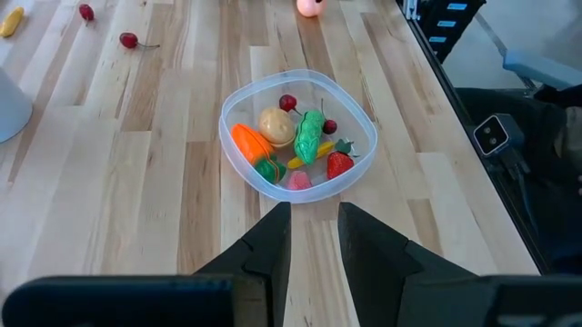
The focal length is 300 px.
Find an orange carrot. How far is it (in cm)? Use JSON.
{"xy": [247, 143], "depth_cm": 33.5}
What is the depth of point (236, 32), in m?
0.513
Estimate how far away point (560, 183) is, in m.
0.394
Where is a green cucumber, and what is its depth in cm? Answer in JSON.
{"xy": [309, 136], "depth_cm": 35.0}
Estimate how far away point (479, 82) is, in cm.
191.8
